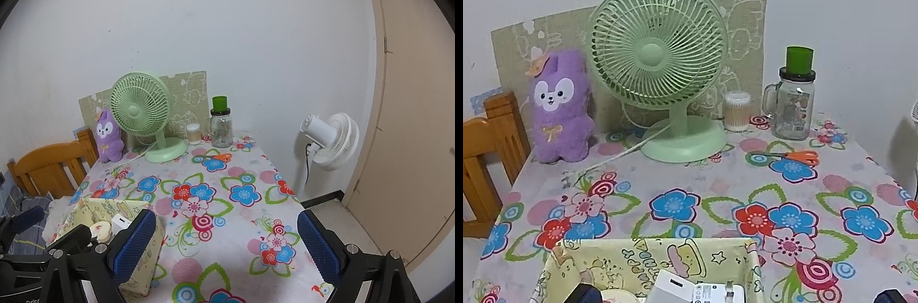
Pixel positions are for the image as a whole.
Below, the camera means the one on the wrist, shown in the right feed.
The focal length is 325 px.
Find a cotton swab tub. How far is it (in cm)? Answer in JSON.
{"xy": [737, 111], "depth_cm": 67.1}
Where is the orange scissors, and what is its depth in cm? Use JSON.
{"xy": [801, 157], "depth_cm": 61.2}
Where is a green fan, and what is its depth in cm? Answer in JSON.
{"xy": [658, 63], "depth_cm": 43.7}
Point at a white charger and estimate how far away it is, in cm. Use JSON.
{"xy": [719, 301], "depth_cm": 28.3}
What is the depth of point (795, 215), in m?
0.476
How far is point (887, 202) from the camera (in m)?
0.503
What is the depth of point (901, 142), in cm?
94.4
